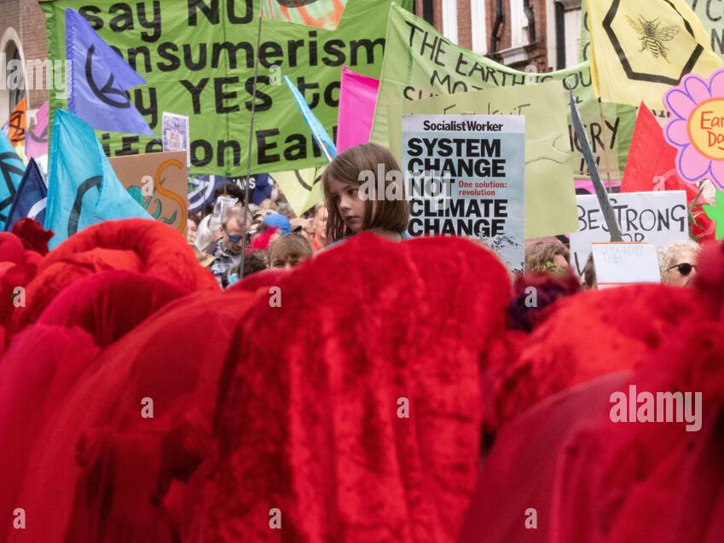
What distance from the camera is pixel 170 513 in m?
3.45

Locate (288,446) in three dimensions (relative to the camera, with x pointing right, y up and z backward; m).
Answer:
(-0.10, -0.23, -2.96)

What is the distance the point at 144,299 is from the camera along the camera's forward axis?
3884 millimetres

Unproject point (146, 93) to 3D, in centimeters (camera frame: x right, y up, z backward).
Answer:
(-153, 126, -1613)

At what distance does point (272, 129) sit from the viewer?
49.5 feet

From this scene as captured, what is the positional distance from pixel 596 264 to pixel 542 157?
127 cm

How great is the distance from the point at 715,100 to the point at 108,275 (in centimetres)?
996

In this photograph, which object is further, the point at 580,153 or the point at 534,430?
the point at 580,153

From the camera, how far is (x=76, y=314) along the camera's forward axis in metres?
3.90

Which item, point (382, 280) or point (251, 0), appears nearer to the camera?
point (382, 280)

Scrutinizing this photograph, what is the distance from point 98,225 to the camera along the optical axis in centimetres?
441

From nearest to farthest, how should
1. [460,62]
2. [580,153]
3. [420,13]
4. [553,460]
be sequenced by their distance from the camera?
[553,460] < [460,62] < [580,153] < [420,13]

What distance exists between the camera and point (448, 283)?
9.64 ft

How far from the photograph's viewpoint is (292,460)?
2.95 meters

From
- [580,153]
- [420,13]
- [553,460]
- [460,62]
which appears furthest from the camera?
[420,13]

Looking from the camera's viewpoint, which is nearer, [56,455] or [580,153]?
[56,455]

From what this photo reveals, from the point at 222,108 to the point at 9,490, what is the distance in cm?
1238

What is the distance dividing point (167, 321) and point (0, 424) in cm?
52

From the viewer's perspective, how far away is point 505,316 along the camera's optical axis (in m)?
2.97

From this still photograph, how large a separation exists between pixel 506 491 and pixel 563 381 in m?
0.15

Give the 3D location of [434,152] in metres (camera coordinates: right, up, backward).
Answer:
(0.30, 0.49, -9.39)

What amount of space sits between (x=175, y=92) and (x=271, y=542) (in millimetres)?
13259

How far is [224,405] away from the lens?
3131 millimetres
